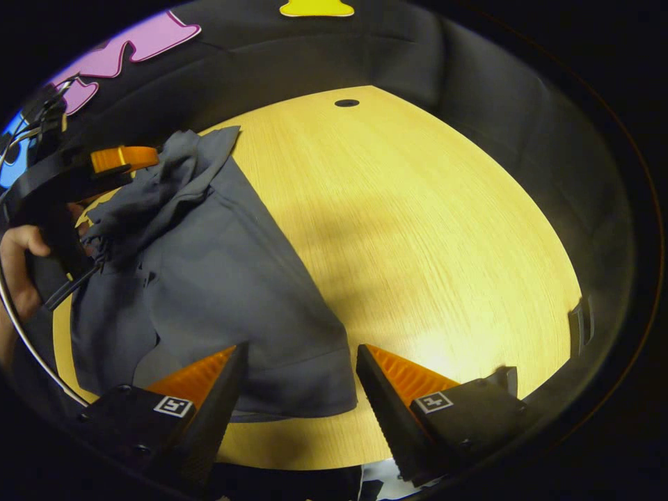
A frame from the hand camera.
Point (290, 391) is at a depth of 14.8 cm.
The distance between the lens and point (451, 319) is 17.3 cm.
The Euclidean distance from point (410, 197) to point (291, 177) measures 16.0 cm.
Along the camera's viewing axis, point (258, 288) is 20.6 cm out.
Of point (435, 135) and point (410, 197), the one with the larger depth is point (435, 135).
